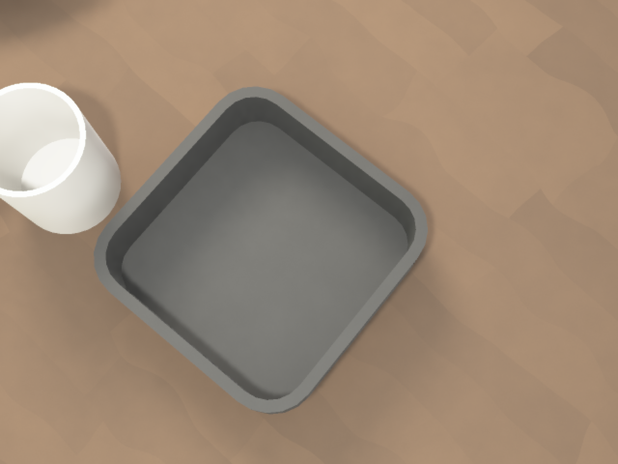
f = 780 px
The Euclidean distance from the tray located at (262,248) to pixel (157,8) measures 19.1 cm.
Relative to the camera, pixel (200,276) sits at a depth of 49.9 cm.
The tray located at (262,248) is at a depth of 50.3 cm.
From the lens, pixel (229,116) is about 49.7 cm away.
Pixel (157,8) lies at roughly 55.0 cm from the camera.
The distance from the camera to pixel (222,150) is 52.0 cm.
